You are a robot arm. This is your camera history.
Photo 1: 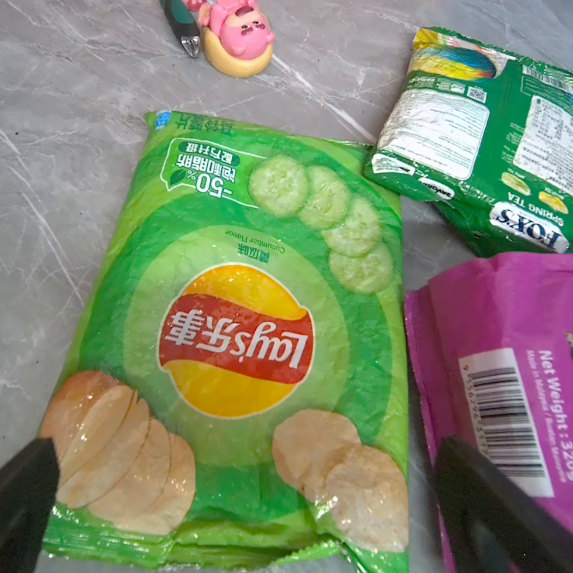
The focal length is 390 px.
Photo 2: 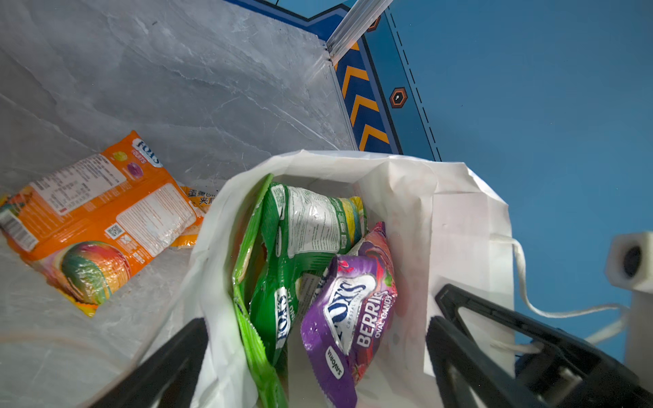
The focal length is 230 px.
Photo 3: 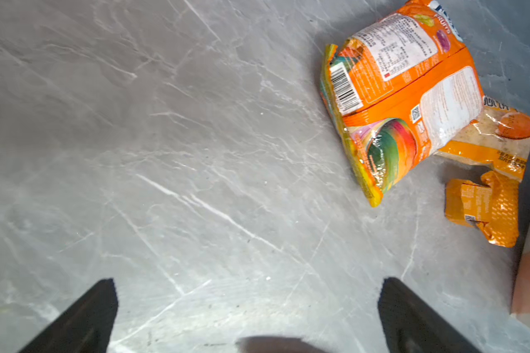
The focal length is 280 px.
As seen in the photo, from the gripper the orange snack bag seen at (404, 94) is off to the right.
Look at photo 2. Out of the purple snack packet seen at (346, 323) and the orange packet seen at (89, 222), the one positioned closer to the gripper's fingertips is the purple snack packet.
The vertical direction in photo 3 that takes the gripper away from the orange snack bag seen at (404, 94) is down.
